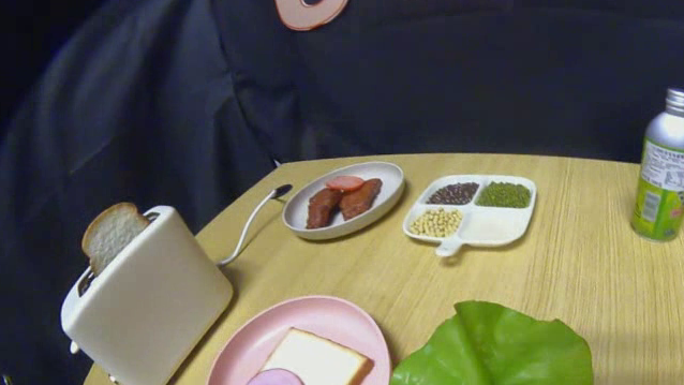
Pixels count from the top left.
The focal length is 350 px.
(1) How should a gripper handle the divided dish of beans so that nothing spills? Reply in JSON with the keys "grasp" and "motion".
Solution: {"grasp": "hold it firmly by the rim or the short handle", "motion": "keep it level and move it slowly"}
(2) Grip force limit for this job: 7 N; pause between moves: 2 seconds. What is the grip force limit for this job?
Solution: 7 N
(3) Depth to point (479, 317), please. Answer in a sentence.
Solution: Relative to the camera, point (479, 317) sits at a depth of 14.3cm.
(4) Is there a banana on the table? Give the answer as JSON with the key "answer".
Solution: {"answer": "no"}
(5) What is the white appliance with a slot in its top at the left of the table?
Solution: A toaster
